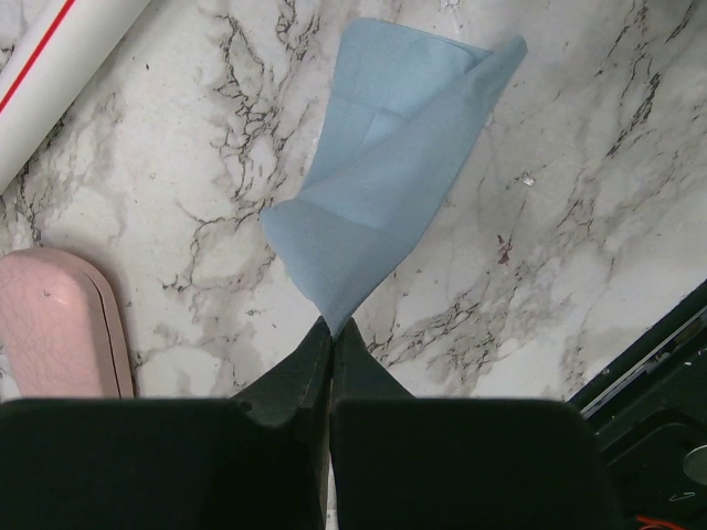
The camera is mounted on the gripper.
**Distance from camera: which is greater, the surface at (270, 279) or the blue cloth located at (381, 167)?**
the surface at (270, 279)

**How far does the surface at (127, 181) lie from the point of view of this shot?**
0.22 m

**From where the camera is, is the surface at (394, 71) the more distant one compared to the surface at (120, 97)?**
no

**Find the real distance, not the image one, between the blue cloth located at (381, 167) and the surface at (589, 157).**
0.08 m

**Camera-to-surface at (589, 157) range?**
0.17 m

